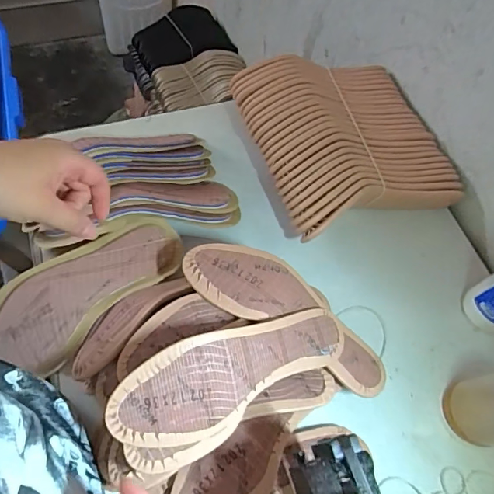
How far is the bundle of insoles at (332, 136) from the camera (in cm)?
57.3
